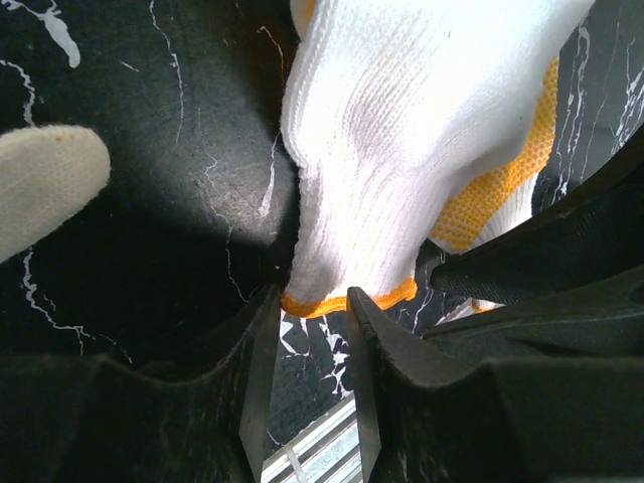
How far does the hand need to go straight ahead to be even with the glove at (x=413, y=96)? 30 mm.
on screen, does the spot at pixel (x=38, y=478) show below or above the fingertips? The spot at pixel (x=38, y=478) appears below the fingertips in the image.
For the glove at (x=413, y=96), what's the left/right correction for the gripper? For the glove at (x=413, y=96): 31 mm to the right.
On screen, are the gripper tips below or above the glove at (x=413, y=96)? In the photo, the gripper tips are below the glove at (x=413, y=96).
